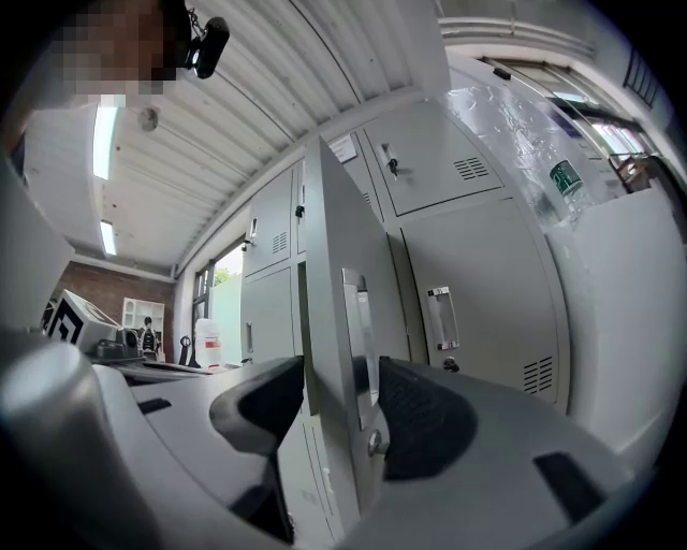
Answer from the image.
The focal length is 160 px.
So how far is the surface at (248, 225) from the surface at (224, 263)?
Approx. 226.0 cm

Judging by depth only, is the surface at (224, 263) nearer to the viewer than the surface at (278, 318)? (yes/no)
No

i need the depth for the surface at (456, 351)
Approx. 23.1 cm

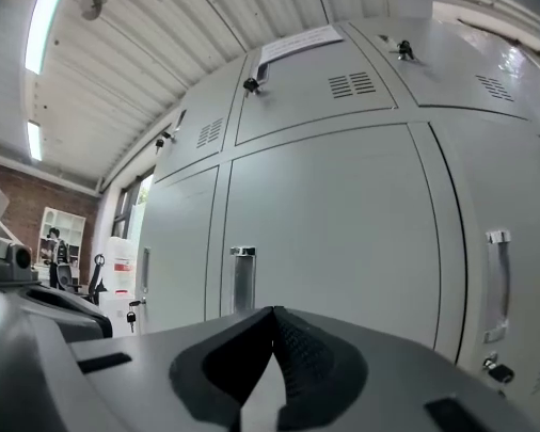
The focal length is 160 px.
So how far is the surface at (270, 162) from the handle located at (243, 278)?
Approx. 16.2 cm

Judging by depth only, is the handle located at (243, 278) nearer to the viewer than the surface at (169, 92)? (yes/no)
Yes

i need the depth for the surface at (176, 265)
Approx. 26.3 cm

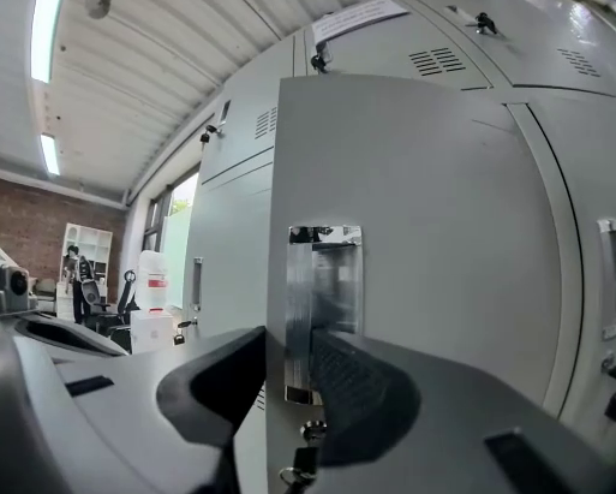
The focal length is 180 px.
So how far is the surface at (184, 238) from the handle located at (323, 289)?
Approx. 223.8 cm

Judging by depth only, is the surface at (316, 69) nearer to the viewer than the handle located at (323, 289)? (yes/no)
No

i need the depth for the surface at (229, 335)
Approx. 9.0 cm

